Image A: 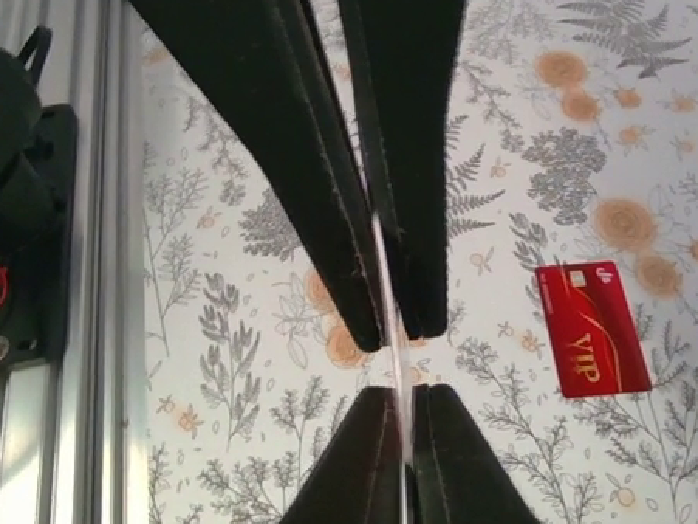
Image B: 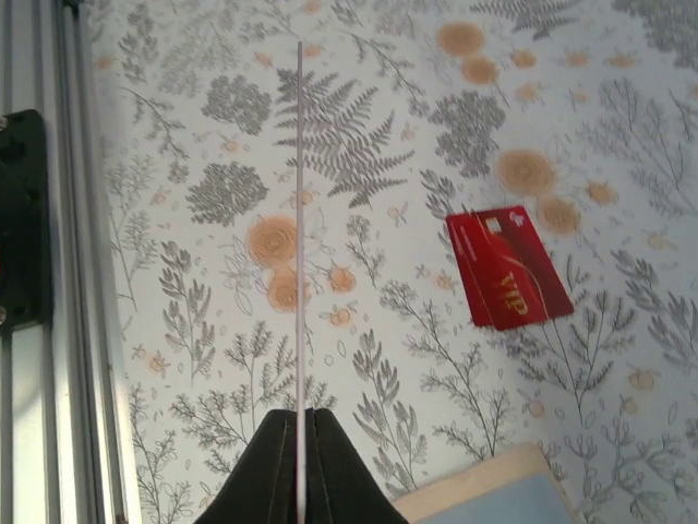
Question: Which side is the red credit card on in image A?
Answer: right

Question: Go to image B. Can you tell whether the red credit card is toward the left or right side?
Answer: right

